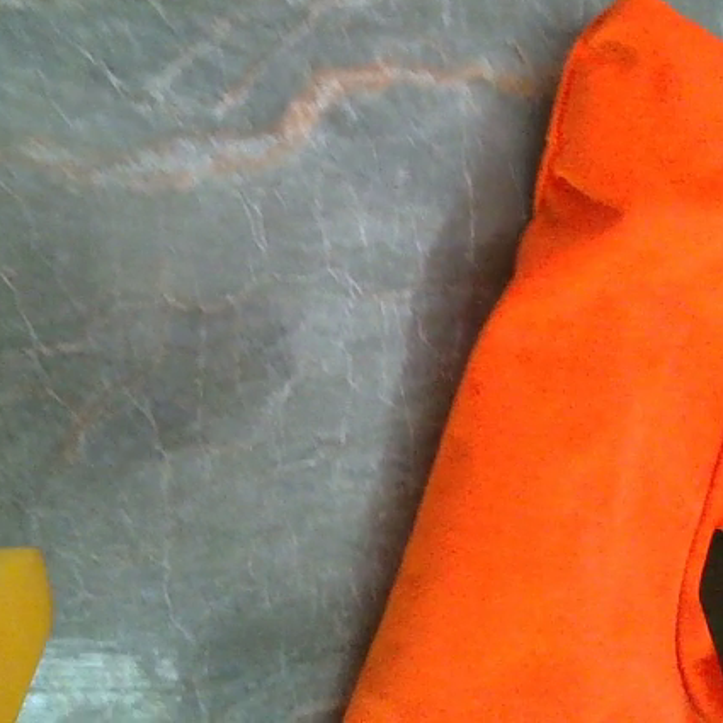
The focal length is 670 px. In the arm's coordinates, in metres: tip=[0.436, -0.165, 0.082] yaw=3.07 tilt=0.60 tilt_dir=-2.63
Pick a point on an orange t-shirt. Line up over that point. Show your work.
Orange t-shirt: pixel (645, 419)
Spot straight below the gripper: (230, 438)
Error right in the picture ≈ 0.102 m
Error up in the picture ≈ -0.004 m
Picture right, in the arm's axes = (cos(yaw), sin(yaw)) = (cos(3.07), sin(3.07)) = (-0.997, 0.072)
Picture up, in the arm's axes = (-sin(yaw), cos(yaw)) = (-0.072, -0.997)
Move = error right * picture right + error up * picture up = 0.102 * (-0.997, 0.072) + (-0.004) * (-0.072, -0.997) = (-0.101, 0.011) m
Goal = tip + move = (0.436, -0.165) + (-0.101, 0.011) = (0.335, -0.154) m
Distance to move = sqrt((-0.101)^2 + 0.011^2) = 0.102 m
Lined up before moving (within 0.02 m)? 0.102 >= 0.02, so no
